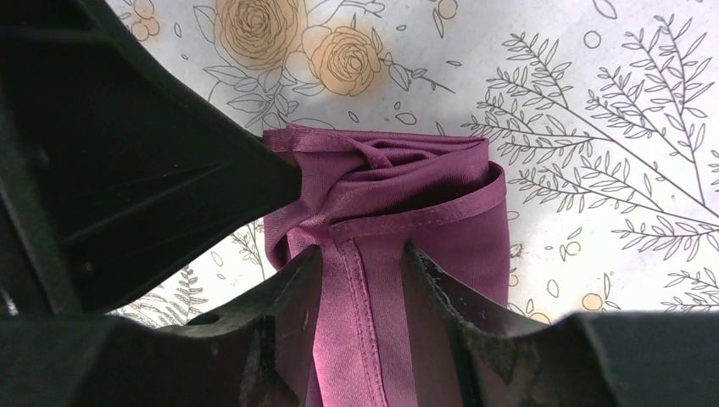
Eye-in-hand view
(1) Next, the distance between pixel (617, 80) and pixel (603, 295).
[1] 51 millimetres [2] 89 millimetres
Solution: 2
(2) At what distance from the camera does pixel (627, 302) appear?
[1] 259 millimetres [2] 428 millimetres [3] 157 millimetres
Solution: 3
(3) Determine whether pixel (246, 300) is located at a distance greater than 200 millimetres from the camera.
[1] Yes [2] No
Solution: 2
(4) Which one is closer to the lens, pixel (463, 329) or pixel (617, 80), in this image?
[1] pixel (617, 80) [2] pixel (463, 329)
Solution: 2
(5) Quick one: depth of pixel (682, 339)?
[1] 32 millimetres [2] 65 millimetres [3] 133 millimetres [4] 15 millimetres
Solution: 1
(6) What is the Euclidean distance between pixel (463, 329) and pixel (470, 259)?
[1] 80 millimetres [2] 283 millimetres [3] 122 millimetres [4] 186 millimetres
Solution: 1
